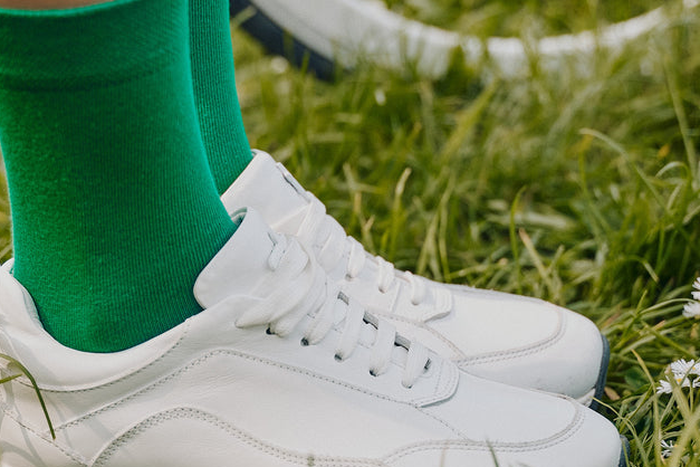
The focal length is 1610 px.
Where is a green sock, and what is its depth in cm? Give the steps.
Location: (103, 161)
Edge pixels: (78, 8), (130, 346)
Size in pixels = sqrt((130 - 78)**2 + (346 - 8)**2) = 342 px
True size ~ 14.1 cm
Distance from the camera = focal length * true size / size in pixels = 1610 * 14.1 / 342 = 66.4 cm
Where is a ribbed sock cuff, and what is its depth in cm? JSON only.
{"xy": [78, 36], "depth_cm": 62.7}
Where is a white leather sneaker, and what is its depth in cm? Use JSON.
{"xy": [270, 431], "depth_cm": 70.3}
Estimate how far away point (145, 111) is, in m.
0.655
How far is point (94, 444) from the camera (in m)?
0.701
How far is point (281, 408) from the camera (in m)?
0.705
